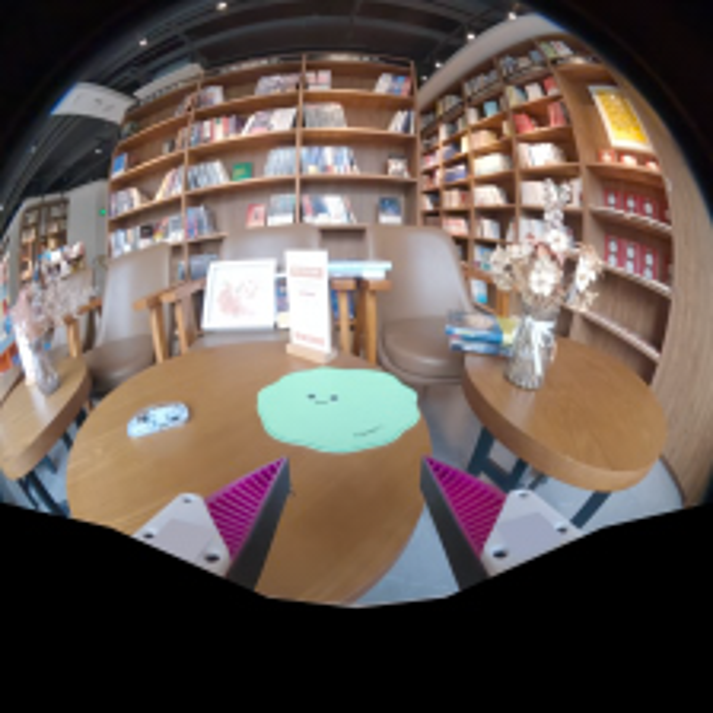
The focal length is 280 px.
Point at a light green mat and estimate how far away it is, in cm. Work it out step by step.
Location: (338, 409)
Edge pixels: (259, 410), (418, 410)
Size in pixels = 418 - 259 = 159 px
True size ≈ 24.2 cm
Distance from the camera = focal length * true size / size in pixels = 280 * 24.2 / 159 = 42.6 cm
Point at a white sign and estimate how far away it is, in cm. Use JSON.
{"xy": [243, 297], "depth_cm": 102.1}
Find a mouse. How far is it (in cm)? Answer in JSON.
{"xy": [157, 418], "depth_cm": 33.5}
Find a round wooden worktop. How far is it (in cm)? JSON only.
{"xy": [224, 453], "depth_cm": 31.5}
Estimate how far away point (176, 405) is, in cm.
37.7
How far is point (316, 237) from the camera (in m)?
1.09
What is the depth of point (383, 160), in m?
1.88
